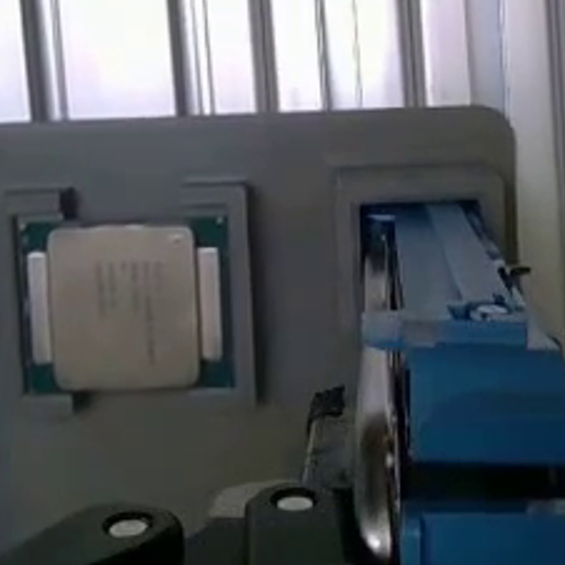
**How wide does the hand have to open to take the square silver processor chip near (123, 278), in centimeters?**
3.8 cm

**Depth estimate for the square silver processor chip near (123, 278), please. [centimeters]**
25.5 cm

